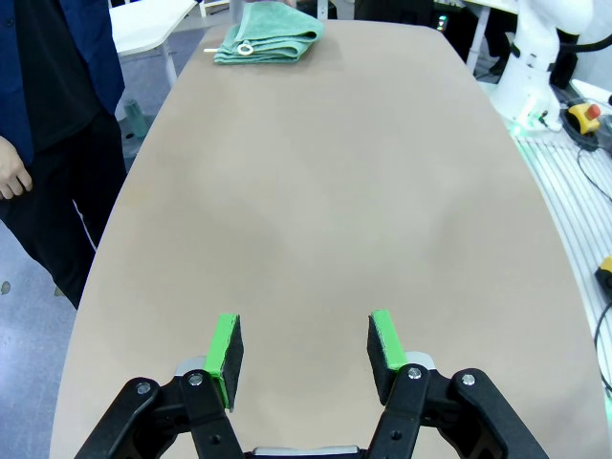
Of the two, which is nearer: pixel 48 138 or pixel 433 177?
pixel 433 177

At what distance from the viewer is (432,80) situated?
0.589m

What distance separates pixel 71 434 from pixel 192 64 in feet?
2.245

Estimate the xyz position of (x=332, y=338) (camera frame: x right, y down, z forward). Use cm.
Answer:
(2.6, 9.7, 31.8)

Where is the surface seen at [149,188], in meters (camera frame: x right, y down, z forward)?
(-0.210, -0.063, 0.435)

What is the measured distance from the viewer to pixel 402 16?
153.1cm

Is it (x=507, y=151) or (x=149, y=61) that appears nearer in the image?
(x=507, y=151)

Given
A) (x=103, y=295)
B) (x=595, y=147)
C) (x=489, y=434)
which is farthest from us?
(x=595, y=147)

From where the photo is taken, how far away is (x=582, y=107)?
2.325ft

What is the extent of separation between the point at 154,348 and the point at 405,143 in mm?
418

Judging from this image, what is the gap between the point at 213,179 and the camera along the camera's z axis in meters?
0.440

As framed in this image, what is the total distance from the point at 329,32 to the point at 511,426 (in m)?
0.828

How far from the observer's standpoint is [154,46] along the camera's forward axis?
771 millimetres

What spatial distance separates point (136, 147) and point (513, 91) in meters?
1.259

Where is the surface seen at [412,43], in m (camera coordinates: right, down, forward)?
(0.248, -0.443, 0.690)

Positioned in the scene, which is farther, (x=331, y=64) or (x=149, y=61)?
(x=149, y=61)

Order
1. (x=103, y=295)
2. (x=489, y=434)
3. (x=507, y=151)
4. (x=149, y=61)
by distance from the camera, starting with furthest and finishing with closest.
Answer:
1. (x=149, y=61)
2. (x=507, y=151)
3. (x=103, y=295)
4. (x=489, y=434)

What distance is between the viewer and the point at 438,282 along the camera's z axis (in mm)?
348

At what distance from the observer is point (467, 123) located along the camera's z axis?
0.509 meters

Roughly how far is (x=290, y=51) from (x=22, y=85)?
0.514m

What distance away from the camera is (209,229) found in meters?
0.392

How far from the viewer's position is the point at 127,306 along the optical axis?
336 millimetres

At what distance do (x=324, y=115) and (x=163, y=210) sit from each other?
0.917 feet
